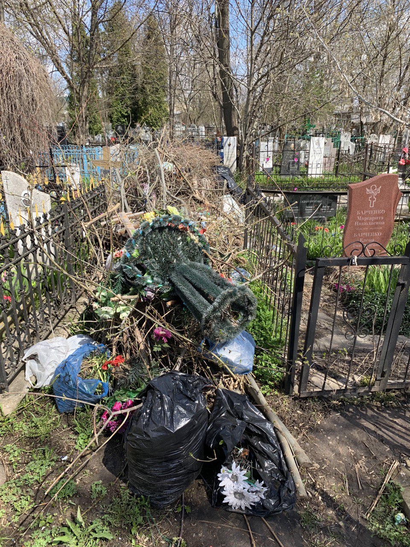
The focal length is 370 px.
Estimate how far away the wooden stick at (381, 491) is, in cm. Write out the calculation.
Endpoints: (397, 460), (365, 518)
Actual size ≈ 44.1 cm
Size in the image = √((397 − 365)² + (518 − 460)²) = 66 px
Distance from the camera = focal length × actual size / size in the image = 370 × 44.1 / 66 = 247.2 cm
